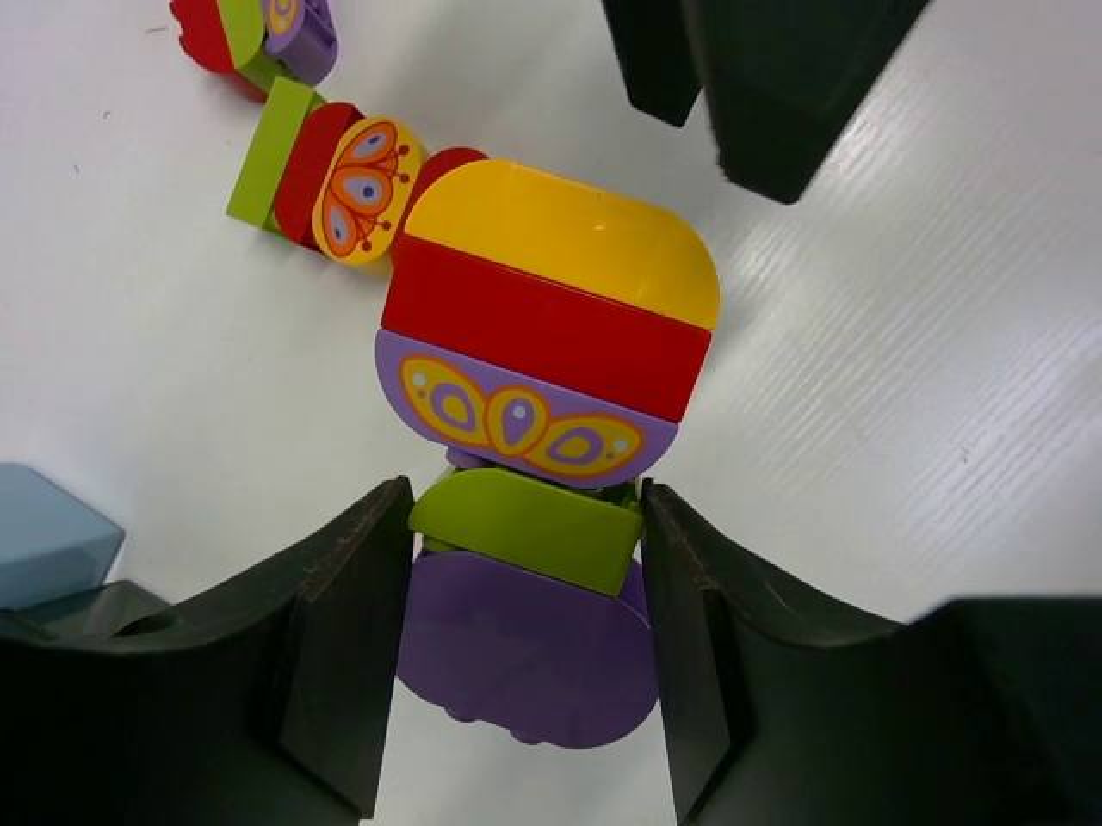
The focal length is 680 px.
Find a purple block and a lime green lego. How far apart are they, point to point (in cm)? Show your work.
Purple block: at (534, 654), depth ≈ 14.4 cm
Lime green lego: at (563, 534), depth ≈ 13.7 cm
Offset across the image ≈ 2.8 cm
Depth offset = 14.4 - 13.7 = 0.7 cm
Distance = √(offset across the image² + depth offset²) = √(2.8² + 0.7²) = 2.9 cm
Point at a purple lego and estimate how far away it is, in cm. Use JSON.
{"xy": [300, 42], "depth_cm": 29.0}
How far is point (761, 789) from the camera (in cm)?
6.9
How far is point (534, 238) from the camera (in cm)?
12.6
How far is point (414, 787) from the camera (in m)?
0.313
